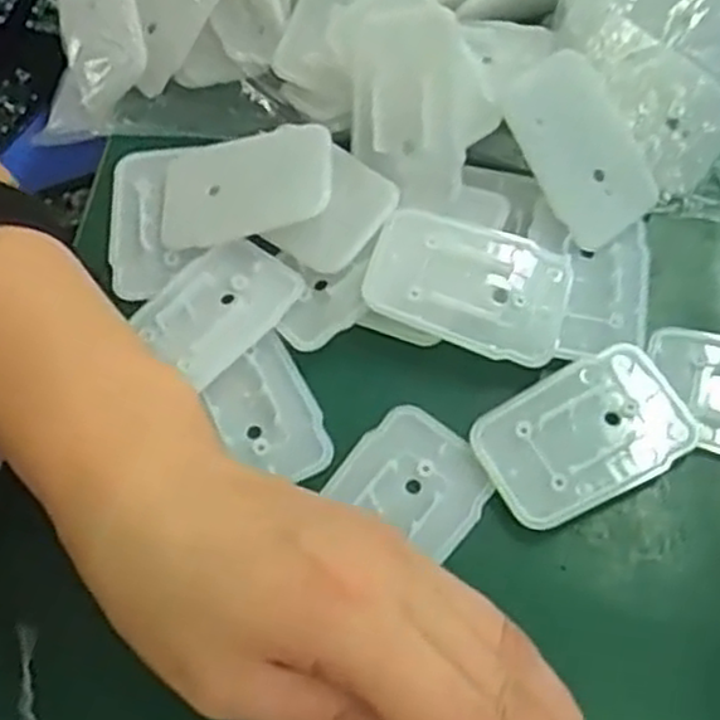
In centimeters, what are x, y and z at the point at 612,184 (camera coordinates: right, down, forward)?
(9.2, -6.4, 31.3)

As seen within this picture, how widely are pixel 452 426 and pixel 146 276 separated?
0.127m

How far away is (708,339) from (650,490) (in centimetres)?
5.8

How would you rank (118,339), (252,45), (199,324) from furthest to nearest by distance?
(252,45) → (199,324) → (118,339)

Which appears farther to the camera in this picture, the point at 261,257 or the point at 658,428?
the point at 261,257

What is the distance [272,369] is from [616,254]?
0.130 metres

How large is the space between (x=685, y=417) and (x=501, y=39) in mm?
155

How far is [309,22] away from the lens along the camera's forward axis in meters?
0.336

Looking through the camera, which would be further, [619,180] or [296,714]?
[619,180]

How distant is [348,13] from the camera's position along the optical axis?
0.323 m

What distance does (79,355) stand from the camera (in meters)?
0.239

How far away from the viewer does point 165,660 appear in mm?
210

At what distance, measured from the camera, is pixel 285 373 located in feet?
0.991

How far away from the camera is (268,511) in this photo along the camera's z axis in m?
0.210

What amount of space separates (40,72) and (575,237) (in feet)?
1.633

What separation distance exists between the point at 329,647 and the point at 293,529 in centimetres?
2.8

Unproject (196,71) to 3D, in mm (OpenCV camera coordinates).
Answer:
(-67, -118, 354)

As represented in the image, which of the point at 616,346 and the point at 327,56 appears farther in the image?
the point at 327,56

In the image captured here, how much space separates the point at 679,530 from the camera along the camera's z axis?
0.902 ft

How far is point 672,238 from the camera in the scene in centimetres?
32.0

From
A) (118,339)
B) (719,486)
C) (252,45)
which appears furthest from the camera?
(252,45)

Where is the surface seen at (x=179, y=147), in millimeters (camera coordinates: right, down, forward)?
(-72, -85, 346)

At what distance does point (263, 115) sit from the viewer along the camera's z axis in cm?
34.7
